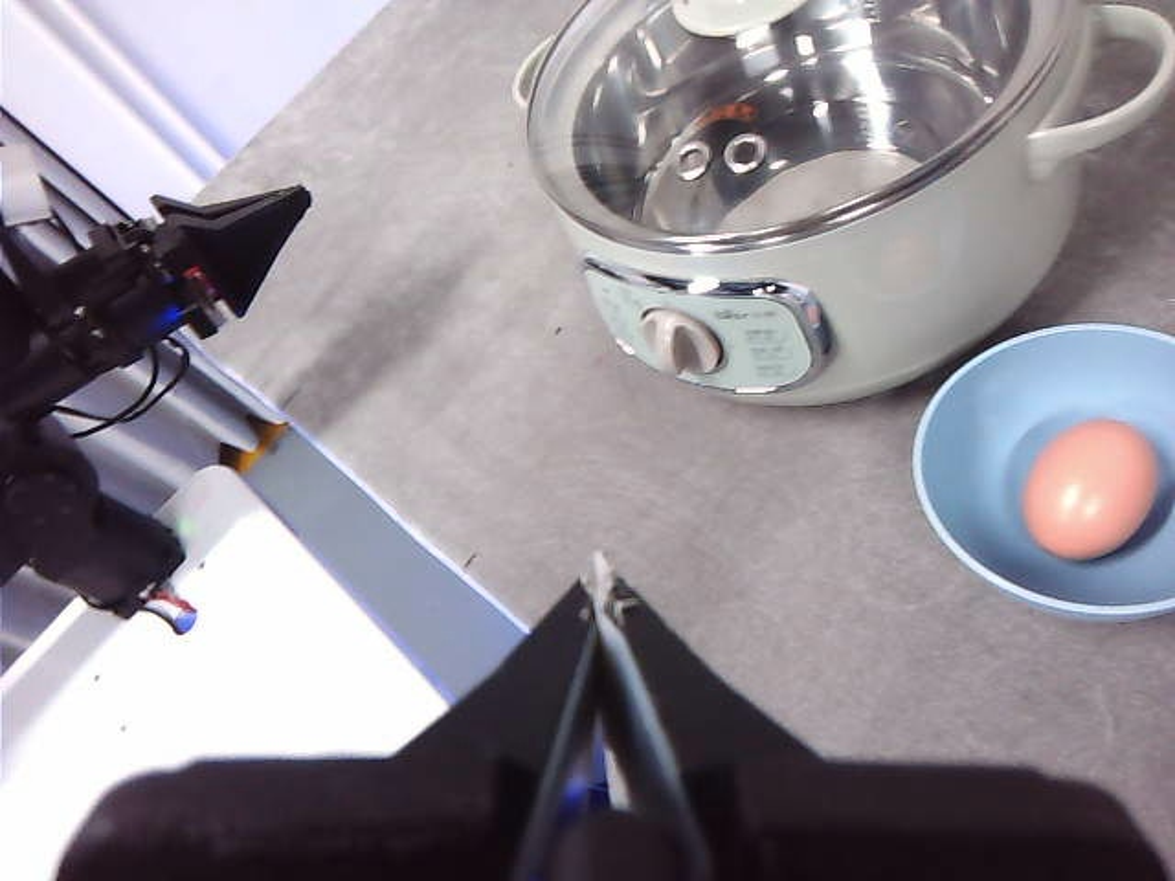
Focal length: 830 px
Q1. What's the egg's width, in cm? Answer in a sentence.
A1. Width-wise, the egg comes in at 5.8 cm.

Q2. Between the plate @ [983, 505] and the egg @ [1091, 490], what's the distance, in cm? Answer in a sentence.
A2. A straight line from the plate to the egg would be 4.4 cm long.

